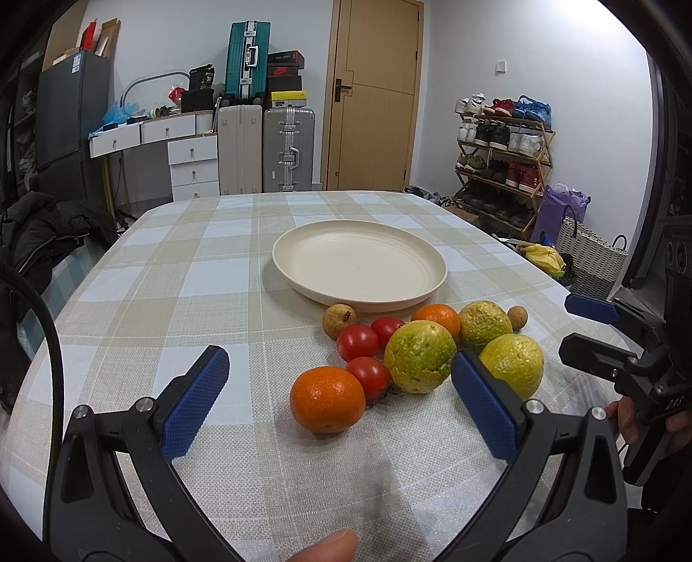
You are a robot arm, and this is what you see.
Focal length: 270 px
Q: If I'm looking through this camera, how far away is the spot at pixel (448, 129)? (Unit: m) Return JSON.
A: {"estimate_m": 2.69}
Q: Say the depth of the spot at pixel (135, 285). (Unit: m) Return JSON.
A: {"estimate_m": 0.29}
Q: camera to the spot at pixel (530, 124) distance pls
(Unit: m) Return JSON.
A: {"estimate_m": 1.31}
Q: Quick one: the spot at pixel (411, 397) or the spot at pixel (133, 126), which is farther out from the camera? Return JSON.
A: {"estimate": "spot at pixel (133, 126)"}
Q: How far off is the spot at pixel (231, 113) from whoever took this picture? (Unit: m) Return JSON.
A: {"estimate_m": 1.72}
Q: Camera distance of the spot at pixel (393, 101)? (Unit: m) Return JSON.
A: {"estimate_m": 2.94}
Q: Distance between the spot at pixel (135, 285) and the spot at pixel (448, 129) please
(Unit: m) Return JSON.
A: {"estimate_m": 3.36}
